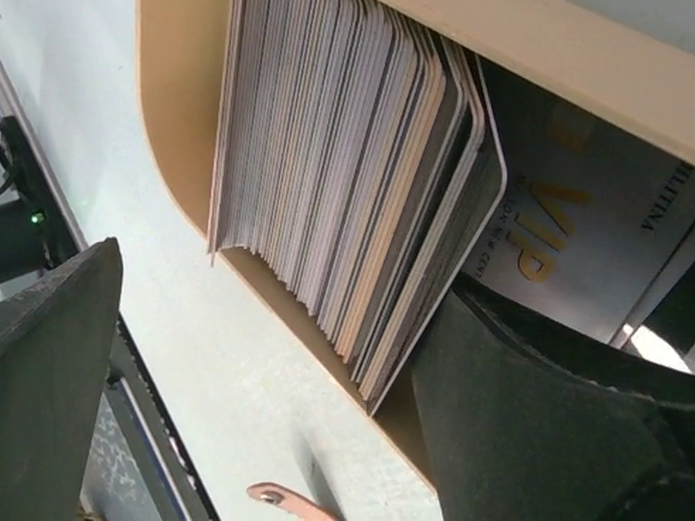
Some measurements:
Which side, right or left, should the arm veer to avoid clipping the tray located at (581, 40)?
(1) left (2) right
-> 1
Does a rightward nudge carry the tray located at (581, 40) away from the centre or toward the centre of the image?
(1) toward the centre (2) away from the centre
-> 2
